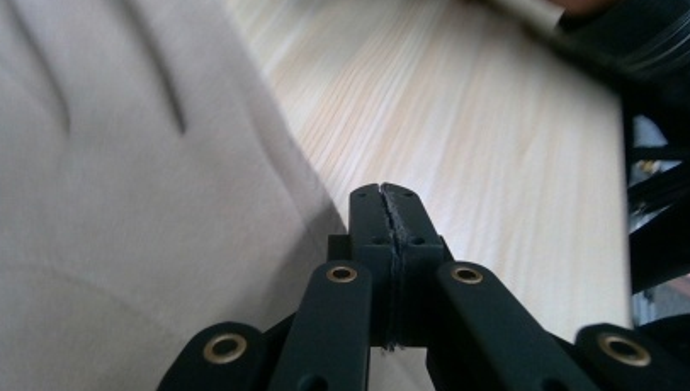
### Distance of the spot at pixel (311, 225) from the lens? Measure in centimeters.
13.5 cm

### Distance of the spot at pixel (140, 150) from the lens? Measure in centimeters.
12.4 cm

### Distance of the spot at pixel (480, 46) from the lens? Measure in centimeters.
23.0 cm

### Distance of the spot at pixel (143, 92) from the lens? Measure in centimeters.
13.4 cm

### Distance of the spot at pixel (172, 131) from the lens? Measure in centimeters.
13.2 cm

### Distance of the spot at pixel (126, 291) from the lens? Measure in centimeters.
10.5 cm

